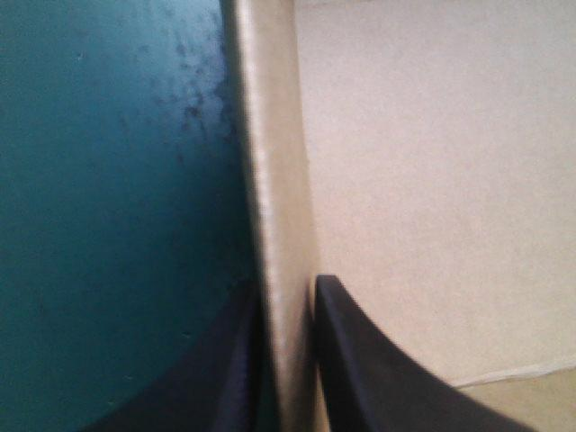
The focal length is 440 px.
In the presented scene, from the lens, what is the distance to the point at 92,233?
178mm

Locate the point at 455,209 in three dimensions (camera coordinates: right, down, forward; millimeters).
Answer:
(68, 6, 177)

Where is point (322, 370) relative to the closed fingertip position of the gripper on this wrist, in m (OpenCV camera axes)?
(0.007, 0.010, -0.016)

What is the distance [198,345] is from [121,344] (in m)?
0.120

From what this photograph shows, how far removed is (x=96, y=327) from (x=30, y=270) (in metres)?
0.035

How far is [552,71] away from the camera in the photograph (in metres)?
0.172

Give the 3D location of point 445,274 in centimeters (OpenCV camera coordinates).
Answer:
(6.6, 3.3, 18.1)

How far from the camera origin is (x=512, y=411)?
180 mm

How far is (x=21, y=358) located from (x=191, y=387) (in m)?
0.151

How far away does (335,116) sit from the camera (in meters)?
0.167

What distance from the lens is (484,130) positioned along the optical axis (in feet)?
0.567

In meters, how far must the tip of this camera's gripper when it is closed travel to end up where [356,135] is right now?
0.077

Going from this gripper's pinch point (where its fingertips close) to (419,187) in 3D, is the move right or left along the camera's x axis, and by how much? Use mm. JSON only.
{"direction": "right", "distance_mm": 51}

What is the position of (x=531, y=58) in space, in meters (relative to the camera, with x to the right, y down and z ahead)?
(0.094, -0.051, 0.171)

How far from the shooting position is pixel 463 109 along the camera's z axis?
0.560 ft

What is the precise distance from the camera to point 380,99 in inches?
6.56

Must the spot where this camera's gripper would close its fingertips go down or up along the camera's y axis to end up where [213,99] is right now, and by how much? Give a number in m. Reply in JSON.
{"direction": "up", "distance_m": 0.068}

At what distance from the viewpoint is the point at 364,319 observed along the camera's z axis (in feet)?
0.304

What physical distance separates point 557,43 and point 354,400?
166 millimetres

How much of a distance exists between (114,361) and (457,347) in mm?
143

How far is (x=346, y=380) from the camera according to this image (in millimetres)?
74

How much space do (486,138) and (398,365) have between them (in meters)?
0.125
